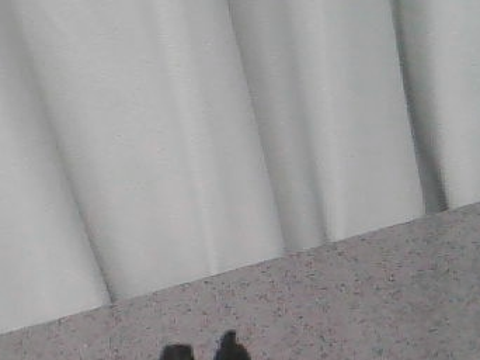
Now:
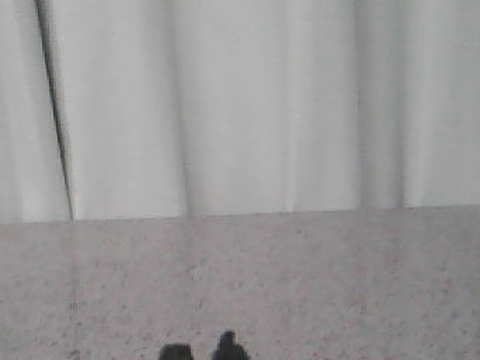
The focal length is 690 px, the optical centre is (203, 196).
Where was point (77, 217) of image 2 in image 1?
out of view
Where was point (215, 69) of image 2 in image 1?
[105, 149]
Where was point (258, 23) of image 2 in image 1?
[141, 97]
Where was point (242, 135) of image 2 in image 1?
[149, 209]
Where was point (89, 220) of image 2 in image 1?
[4, 333]
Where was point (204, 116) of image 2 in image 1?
[104, 197]
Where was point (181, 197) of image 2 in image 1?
[99, 286]
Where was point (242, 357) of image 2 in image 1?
on the gripper
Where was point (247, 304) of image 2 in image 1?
out of view
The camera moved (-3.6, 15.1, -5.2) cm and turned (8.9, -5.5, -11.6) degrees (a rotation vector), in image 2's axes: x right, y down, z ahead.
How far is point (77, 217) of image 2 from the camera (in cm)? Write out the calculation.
Same point in image 1: out of view, so can't triangulate
Depth by eye ≈ 61.8 cm
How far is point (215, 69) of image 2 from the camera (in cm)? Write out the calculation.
Same point in image 1: (105, 149)
Lens distortion: small
Corrected for the turn = (105, 149) rotated by (-8.9, 5.5, 11.6) degrees = (172, 244)
Parallax in y = 244 − 69 = 175 px
Pixels from centre = 244 − 196 = 48 px
Depth = (focal length × move down − pixels from centre × move ahead) / parallax = (690 × 15.1 − 48 × (-5.2)) / 175 = (10419 − (-249.6)) / 175 = 10668.6 / 175 = 61.0 cm
